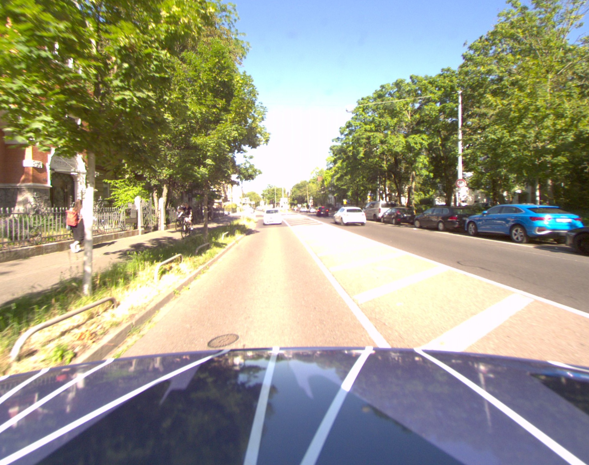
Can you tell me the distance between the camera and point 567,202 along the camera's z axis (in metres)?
17.5

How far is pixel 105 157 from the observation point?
4.10m

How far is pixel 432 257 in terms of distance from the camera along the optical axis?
31.1 ft

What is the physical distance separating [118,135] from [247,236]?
43.4 ft

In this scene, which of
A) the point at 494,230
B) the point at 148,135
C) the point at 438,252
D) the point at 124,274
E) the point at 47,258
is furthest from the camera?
the point at 494,230

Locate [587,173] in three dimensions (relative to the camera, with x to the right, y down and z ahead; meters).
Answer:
(19.73, -4.06, 19.80)

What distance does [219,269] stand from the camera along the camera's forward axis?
7.88 m

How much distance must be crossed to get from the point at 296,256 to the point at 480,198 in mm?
68517

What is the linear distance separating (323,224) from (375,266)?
58.8 ft

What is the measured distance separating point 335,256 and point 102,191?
60.2 ft

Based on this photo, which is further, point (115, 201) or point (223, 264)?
point (115, 201)

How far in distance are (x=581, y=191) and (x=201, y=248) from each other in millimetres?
23559

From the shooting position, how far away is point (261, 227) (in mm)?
23821

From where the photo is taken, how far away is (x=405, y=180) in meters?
38.4

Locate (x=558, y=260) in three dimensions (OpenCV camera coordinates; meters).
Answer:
(8.22, 0.84, 9.35)

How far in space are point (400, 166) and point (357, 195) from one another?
61.7 ft

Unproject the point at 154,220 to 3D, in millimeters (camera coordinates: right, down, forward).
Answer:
(-9221, -819, 17410)

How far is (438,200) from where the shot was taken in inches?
2494

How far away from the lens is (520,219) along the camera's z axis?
1142cm

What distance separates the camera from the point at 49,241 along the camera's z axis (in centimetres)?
801

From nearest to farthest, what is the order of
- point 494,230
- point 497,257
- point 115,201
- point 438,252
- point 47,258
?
point 47,258, point 497,257, point 438,252, point 494,230, point 115,201

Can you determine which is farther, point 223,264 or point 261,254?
point 261,254

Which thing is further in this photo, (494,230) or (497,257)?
(494,230)
